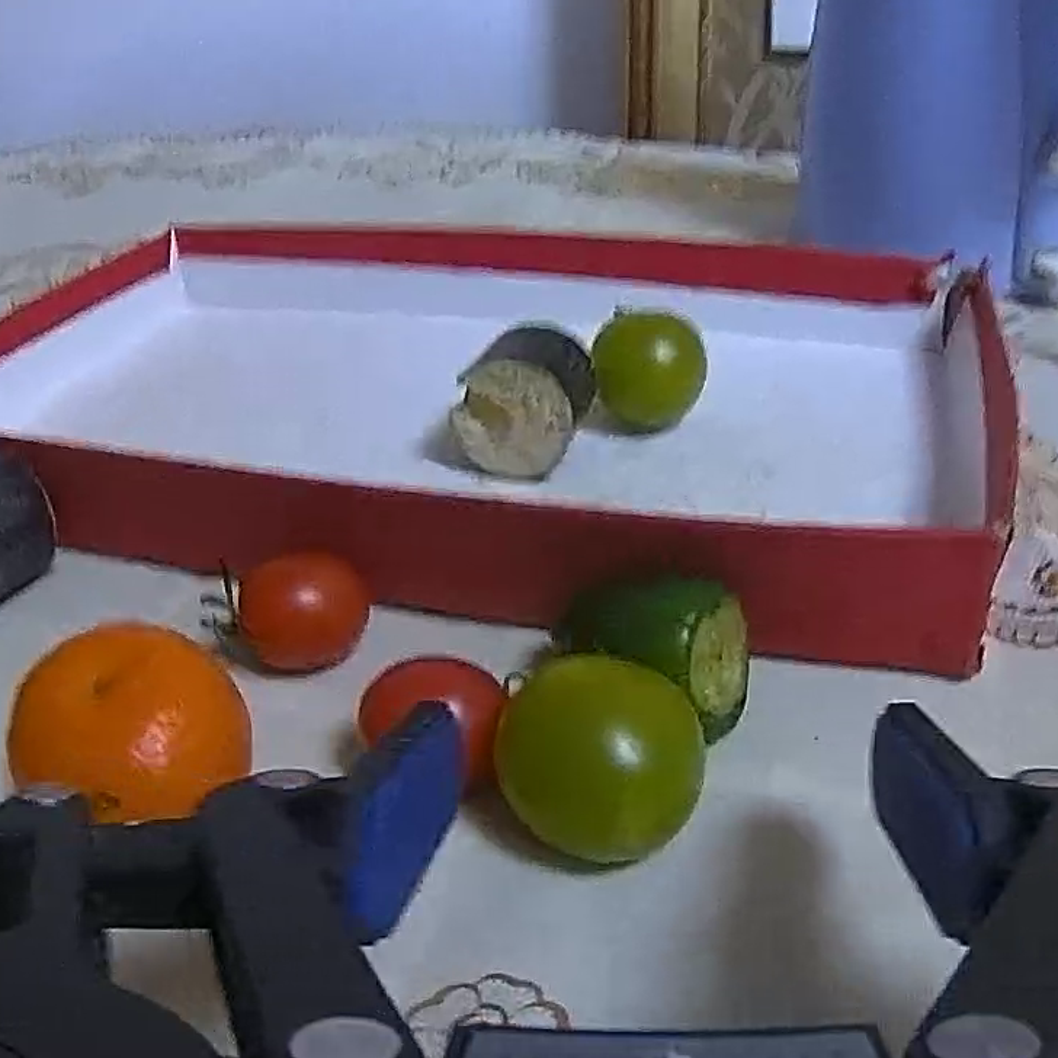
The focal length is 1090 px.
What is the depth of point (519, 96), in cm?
105.1
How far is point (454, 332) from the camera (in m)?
0.39
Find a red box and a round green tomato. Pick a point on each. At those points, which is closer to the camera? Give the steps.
Red box: pixel (214, 398), depth ≈ 33.7 cm
Round green tomato: pixel (593, 746), depth ≈ 16.5 cm
Depths: 16.5 < 33.7
Closer: round green tomato
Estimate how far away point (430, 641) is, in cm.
22.8
